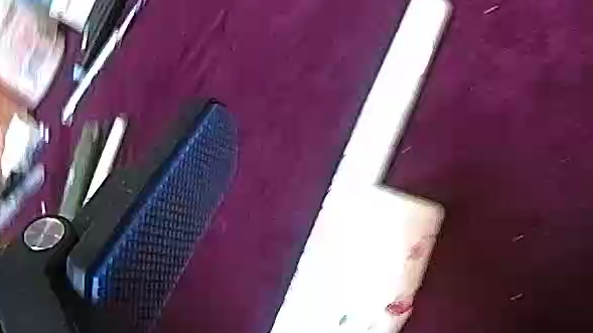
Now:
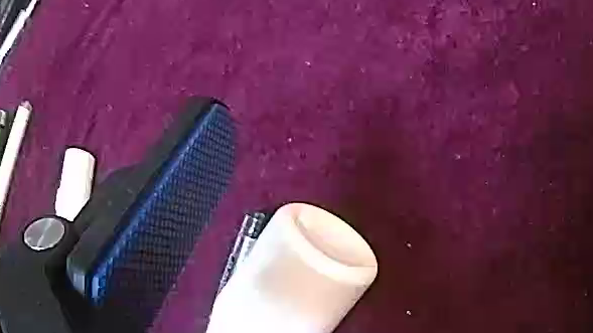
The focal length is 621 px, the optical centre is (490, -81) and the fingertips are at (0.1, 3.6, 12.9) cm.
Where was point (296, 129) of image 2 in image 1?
[409, 140]
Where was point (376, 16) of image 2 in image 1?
[485, 40]
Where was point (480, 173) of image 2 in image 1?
[582, 177]
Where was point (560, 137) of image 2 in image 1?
out of view
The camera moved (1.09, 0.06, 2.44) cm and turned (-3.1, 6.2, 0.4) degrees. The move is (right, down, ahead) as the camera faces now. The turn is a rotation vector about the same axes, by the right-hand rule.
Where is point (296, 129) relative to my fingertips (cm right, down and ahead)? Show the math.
Match in image 1: (409, 140)
Lens distortion: too large to triangulate
Estimated depth ≈ 17.6 cm
Right of the camera ≈ -6.0 cm
Down from the camera ≈ 6.4 cm
From the fingertips = (right, down, depth) − fingertips = (-6.0, 6.4, 17.6) − (0.1, 3.6, 12.9) = (-6.1, 2.8, 4.7) cm
Would closing now pinch that exact spot? no
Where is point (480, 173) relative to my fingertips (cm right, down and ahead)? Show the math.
Match in image 1: (582, 177)
Lens distortion: too large to triangulate
Estimated depth ≈ 13.8 cm
Right of the camera ≈ -0.2 cm
Down from the camera ≈ 6.0 cm
From the fingertips = (right, down, depth) − fingertips = (-0.2, 6.0, 13.8) − (0.1, 3.6, 12.9) = (-0.3, 2.4, 0.9) cm
Would closing now pinch that exact spot? no
